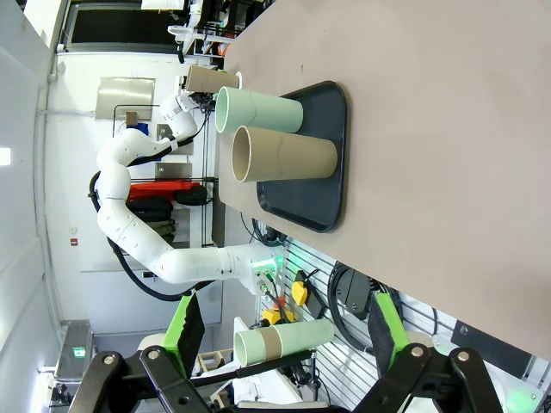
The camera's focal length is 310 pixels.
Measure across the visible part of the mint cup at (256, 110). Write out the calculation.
True span: about 17.1 cm
Edge pixels: (215, 110), (302, 110)
Apparent span = 302 - 215 = 87 px
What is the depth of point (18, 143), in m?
2.653
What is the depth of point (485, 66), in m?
0.254
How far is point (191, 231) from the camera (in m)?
4.472
